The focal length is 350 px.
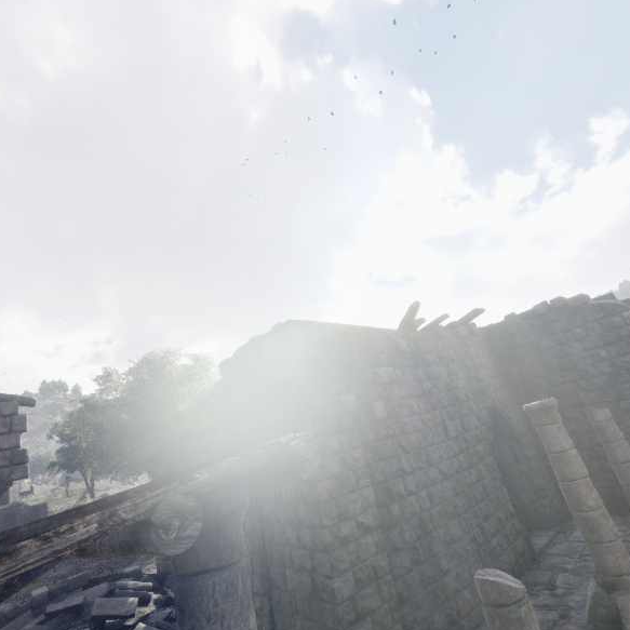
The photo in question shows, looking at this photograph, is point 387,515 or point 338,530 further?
point 387,515

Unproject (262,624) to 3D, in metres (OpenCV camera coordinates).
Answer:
(-1.23, 7.25, 7.86)

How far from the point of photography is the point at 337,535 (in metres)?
5.76

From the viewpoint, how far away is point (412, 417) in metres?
8.70

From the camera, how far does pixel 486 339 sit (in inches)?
527

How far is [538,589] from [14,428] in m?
13.7

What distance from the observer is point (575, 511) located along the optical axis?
6.18 metres

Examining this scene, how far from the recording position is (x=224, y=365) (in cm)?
954

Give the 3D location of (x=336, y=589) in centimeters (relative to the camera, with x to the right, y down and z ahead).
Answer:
(35, 439, 536)

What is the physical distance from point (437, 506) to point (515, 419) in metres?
5.85

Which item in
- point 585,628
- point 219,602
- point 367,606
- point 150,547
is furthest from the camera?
point 585,628

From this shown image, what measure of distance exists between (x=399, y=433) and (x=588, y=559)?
583cm

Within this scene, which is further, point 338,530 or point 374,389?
point 374,389

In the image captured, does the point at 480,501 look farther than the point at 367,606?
Yes

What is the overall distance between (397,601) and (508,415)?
7.79 metres

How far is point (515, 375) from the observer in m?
12.7

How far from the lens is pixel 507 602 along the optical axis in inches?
153

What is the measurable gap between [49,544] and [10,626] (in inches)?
500

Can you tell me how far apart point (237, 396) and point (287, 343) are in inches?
123

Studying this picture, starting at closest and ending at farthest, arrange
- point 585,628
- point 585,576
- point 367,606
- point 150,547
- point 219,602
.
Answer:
point 150,547
point 219,602
point 367,606
point 585,628
point 585,576

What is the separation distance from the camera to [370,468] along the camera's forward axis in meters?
7.13

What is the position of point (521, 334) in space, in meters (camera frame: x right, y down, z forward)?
(7.81, 0.80, 12.99)

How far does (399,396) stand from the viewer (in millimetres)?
8765
